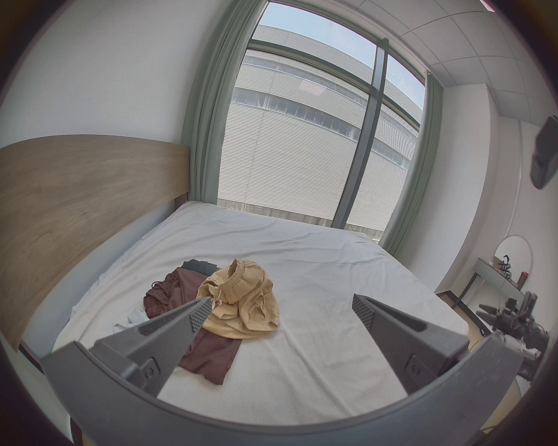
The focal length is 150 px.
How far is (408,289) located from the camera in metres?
0.765

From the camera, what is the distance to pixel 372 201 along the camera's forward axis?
1.624 m

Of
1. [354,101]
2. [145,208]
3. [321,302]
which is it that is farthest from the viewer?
[354,101]

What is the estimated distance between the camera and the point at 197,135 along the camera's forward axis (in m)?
1.046

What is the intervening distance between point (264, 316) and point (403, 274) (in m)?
1.172

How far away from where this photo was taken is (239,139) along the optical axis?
1.265 meters

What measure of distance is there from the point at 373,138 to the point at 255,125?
1.230 meters

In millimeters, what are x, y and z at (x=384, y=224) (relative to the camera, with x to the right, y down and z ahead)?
(1432, 23, 1778)

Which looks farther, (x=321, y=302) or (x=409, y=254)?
(x=409, y=254)

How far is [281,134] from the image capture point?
1.307m

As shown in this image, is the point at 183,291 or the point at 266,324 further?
the point at 266,324

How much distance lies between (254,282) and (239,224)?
69.1cm

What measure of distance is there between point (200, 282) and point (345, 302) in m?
0.600

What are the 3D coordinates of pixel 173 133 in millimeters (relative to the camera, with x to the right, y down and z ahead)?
(-796, -682, 888)

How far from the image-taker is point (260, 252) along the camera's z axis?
812mm

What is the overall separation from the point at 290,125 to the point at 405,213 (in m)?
1.768

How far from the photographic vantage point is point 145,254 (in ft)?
1.692

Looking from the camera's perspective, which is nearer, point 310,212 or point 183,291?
point 183,291

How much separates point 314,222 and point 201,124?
1.489m

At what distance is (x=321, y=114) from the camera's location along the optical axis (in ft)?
4.200

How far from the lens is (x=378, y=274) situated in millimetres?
877

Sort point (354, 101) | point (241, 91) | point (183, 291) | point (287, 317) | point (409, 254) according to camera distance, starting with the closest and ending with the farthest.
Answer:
point (183, 291)
point (287, 317)
point (241, 91)
point (354, 101)
point (409, 254)

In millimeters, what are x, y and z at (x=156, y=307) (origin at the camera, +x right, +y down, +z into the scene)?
(-349, 241, 319)
